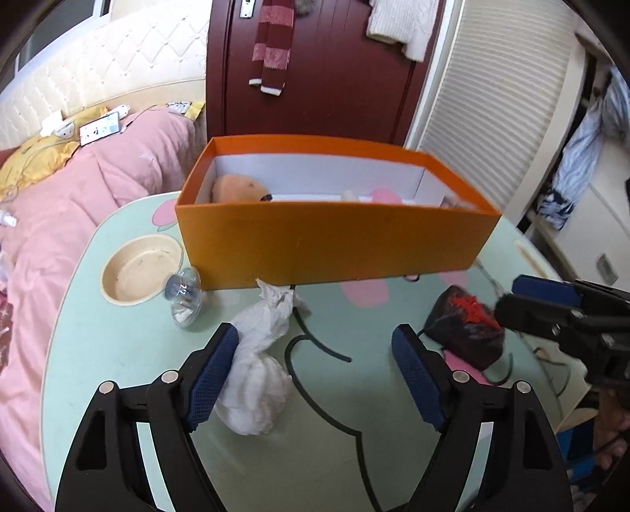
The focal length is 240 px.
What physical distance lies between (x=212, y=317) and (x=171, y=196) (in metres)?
0.176

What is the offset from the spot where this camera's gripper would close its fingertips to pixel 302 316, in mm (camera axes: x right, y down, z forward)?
(-6, -2, 22)

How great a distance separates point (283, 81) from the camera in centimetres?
59.4

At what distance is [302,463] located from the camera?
0.088 metres

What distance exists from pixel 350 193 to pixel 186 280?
196 millimetres

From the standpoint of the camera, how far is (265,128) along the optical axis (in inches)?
31.07

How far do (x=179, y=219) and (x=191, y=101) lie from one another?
83.4 centimetres

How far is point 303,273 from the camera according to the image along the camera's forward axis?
16.1cm

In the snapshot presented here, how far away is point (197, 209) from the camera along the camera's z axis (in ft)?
0.356

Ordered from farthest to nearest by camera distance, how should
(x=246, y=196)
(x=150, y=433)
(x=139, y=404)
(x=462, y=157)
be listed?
(x=462, y=157), (x=246, y=196), (x=150, y=433), (x=139, y=404)

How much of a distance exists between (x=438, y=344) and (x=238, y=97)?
90.0 centimetres

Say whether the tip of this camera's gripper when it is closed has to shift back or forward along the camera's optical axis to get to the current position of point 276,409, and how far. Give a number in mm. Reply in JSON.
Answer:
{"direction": "back", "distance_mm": 34}

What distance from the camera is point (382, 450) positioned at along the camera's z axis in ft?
0.311

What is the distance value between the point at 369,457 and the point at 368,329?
0.268 ft

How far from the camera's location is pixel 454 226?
0.154 meters

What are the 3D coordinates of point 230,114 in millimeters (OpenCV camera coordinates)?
(-297, -539, 715)

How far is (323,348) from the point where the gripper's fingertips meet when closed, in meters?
0.018

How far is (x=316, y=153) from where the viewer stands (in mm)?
225

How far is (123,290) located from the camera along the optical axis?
0.156m

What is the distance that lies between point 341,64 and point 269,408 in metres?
0.948

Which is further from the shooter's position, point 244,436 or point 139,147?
point 139,147

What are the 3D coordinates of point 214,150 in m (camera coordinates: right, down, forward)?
(-0.092, -0.106, 0.195)

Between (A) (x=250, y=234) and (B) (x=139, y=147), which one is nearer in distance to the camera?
(A) (x=250, y=234)

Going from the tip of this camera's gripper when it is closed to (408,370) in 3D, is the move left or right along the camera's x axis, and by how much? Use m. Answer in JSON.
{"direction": "right", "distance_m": 0.041}

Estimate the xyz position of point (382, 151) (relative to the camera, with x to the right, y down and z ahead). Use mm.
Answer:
(75, -122, 235)

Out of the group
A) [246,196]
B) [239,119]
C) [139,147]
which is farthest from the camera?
[239,119]

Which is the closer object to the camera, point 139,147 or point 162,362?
point 162,362
